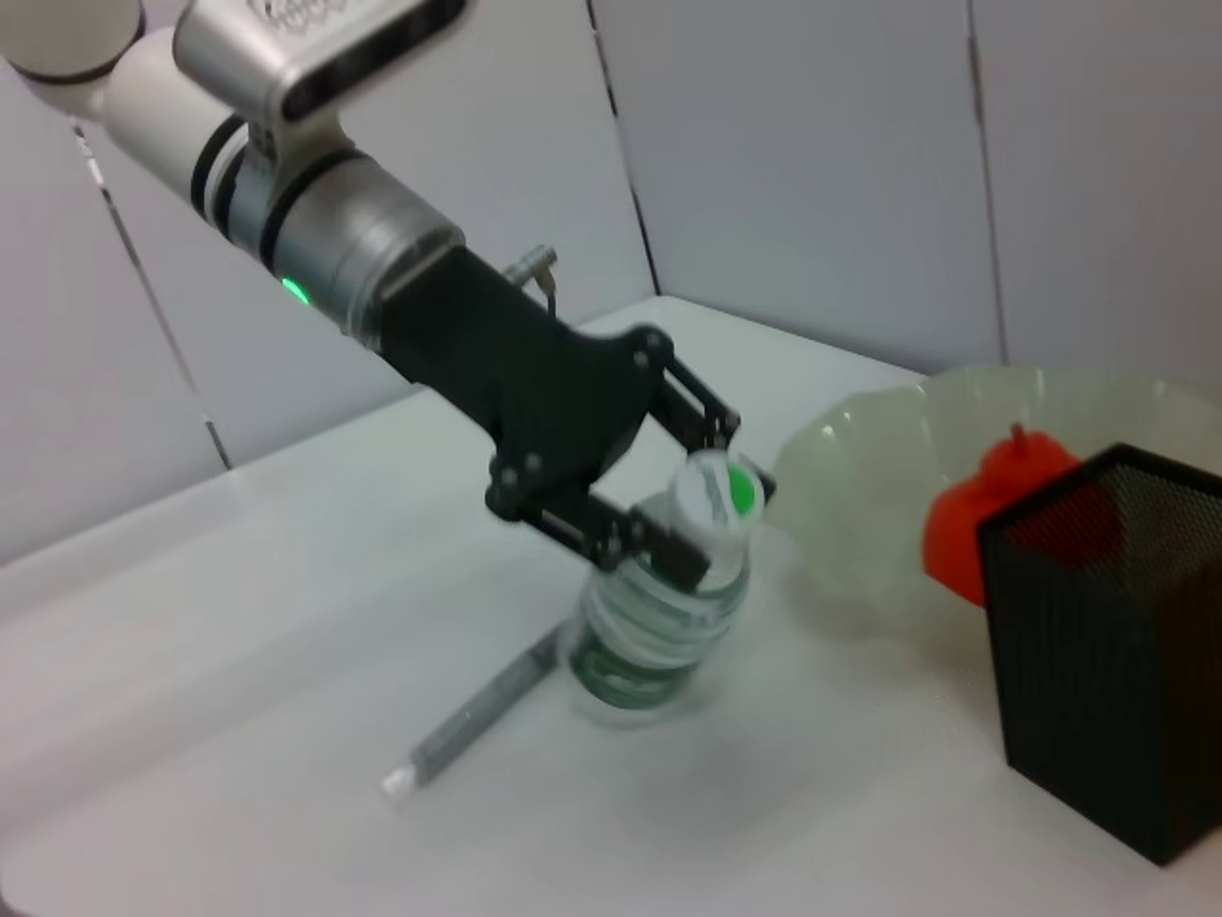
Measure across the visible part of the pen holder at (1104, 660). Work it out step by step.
Physical size ≈ 13.0 cm
Opposite edges: (1099, 455), (1099, 826)
Size in pixels = 826 − 455 = 371 px
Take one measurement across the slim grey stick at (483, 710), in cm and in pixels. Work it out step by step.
Physical size ≈ 10.6 cm
Opposite edges: (388, 796), (556, 646)
Size in pixels = √((556 − 388)² + (796 − 646)²) = 225 px
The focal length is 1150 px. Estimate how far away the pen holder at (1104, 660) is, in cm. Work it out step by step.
Depth = focal length × physical size ÷ size in pixels = 1150 × 13.0 ÷ 371 = 40.3 cm
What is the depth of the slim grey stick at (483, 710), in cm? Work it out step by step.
Depth = focal length × physical size ÷ size in pixels = 1150 × 10.6 ÷ 225 = 54.2 cm
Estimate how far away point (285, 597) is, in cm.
70.1
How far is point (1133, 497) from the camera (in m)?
0.422
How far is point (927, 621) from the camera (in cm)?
52.2
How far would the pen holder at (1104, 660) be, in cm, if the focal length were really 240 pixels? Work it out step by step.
Depth = focal length × physical size ÷ size in pixels = 240 × 13.0 ÷ 371 = 8.4 cm
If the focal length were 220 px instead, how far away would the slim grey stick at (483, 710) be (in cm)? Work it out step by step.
Depth = focal length × physical size ÷ size in pixels = 220 × 10.6 ÷ 225 = 10.4 cm
